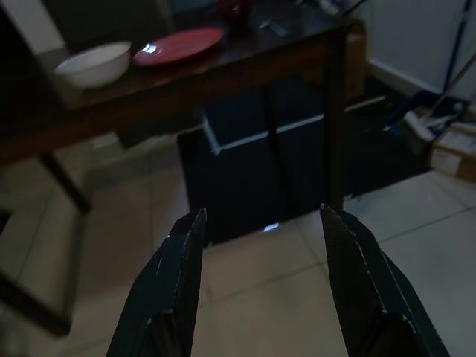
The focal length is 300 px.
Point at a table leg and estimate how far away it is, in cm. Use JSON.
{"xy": [335, 85], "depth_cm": 68.4}
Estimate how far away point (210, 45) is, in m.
0.630
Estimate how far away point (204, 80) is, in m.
0.577
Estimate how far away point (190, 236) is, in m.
0.086
